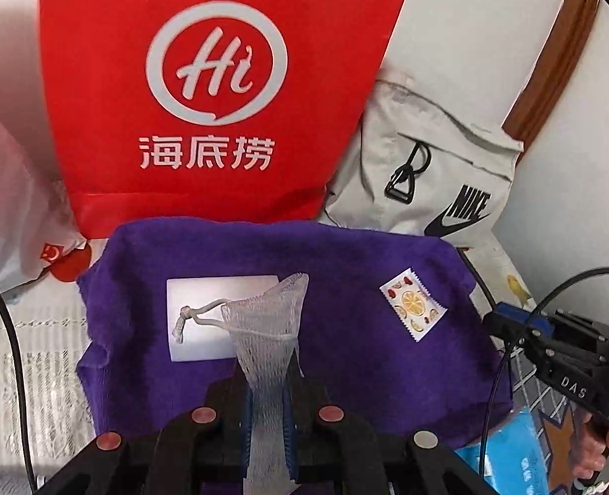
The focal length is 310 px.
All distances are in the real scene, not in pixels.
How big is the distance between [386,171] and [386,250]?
7.9cm

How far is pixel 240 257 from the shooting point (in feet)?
0.803

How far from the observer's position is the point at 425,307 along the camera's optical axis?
0.979ft

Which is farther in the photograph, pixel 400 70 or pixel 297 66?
pixel 400 70

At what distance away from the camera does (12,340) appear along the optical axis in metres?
0.139

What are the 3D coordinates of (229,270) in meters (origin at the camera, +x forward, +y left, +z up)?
(0.240, 0.060, -0.018)

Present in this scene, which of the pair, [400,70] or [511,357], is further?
[511,357]

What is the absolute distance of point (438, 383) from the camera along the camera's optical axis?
0.798 ft

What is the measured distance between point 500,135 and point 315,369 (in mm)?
394

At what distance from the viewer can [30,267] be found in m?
0.167

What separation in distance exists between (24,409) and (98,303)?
0.330 ft

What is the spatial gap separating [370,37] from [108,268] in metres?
0.238

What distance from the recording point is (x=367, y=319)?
0.265 meters

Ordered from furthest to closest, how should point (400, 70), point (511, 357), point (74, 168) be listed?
1. point (511, 357)
2. point (400, 70)
3. point (74, 168)

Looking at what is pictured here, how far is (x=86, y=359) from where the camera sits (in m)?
0.131

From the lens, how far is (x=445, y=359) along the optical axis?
0.266 m

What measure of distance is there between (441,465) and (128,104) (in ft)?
0.730

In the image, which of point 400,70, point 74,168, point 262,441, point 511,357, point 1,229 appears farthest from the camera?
point 511,357

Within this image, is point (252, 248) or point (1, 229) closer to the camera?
point (1, 229)

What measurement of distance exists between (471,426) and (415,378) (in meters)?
0.070

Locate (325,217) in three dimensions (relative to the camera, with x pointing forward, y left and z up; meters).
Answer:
(0.342, -0.024, 0.033)

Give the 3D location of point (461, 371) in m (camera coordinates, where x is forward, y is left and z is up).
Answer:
(0.262, -0.163, -0.119)

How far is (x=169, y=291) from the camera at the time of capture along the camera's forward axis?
186mm
